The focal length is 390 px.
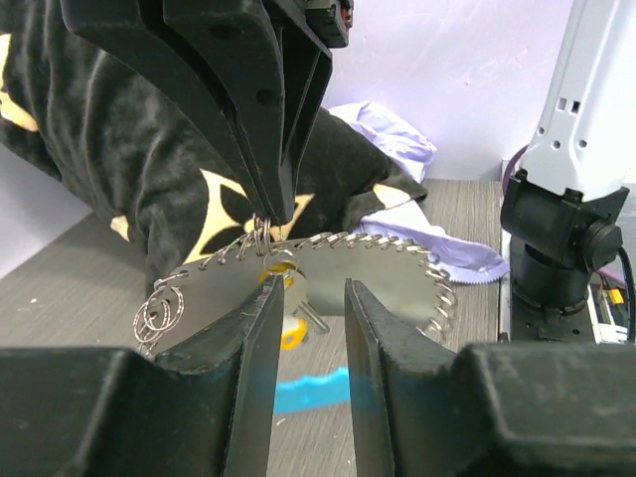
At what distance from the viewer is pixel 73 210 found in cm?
71.5

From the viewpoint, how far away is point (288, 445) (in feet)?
1.09

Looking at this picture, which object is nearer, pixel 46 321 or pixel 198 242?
pixel 198 242

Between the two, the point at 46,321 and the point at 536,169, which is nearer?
the point at 536,169

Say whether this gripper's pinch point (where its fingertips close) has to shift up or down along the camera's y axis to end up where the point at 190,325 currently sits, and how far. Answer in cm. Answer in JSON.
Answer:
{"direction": "down", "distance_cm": 2.5}

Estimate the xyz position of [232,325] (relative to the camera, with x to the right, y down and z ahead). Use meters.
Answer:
(-0.021, 0.021, 0.095)

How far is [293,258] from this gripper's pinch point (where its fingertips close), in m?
0.05

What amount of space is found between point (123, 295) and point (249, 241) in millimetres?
410

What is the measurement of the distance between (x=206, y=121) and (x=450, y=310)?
151 millimetres

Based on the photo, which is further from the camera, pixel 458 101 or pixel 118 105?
pixel 458 101

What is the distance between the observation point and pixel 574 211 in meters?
0.30

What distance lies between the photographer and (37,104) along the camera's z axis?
1.521 feet

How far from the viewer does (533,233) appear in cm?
33.5

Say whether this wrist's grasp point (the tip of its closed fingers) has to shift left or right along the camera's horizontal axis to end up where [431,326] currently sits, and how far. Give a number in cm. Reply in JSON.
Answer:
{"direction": "right", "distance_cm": 6.2}

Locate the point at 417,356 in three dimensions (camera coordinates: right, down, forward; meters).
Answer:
(0.019, 0.022, 0.075)

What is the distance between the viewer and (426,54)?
1.958ft

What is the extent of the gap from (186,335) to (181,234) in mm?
247

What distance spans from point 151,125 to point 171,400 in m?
0.45

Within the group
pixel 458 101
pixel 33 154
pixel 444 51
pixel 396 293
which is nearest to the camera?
pixel 396 293

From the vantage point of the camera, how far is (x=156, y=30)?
0.312 ft

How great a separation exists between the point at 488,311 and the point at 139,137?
428mm

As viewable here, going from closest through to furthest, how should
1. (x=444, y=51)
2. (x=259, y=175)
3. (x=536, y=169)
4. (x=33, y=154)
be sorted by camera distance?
(x=259, y=175), (x=536, y=169), (x=33, y=154), (x=444, y=51)

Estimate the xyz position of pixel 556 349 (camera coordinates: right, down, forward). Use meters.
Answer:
(0.021, 0.010, 0.035)

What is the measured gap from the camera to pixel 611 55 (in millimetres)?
248

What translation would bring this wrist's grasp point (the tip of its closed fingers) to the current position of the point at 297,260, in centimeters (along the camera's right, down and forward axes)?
(-0.8, -0.7, 4.7)

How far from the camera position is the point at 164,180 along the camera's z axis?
1.393 feet
